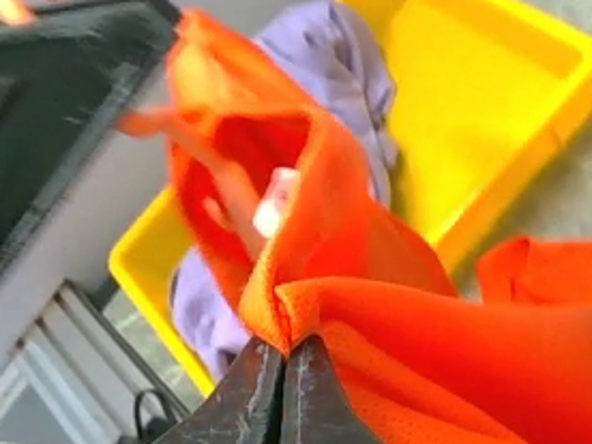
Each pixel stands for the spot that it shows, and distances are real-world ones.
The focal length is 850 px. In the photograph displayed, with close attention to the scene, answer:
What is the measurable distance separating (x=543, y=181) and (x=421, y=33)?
194 mm

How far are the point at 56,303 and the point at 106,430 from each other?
161mm

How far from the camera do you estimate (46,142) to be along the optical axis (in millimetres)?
200

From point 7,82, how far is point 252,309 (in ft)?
0.30

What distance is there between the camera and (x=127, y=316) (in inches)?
31.11

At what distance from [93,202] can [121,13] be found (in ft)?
2.12

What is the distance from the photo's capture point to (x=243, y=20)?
824mm

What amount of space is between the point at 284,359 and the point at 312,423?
30mm

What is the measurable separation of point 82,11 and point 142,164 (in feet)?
2.11

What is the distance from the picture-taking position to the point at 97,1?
0.20 metres

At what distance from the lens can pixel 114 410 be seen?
746 mm

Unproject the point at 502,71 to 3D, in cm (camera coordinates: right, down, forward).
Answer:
(16.6, -12.0, 67.6)

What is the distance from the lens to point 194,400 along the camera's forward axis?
708mm

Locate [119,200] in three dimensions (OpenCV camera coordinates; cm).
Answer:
(-17.4, -2.1, 83.5)

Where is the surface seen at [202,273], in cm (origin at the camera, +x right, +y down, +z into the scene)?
(-7.4, 4.2, 67.6)

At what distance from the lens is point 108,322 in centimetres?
80.1

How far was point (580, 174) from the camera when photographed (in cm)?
60.7

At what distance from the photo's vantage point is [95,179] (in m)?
0.81
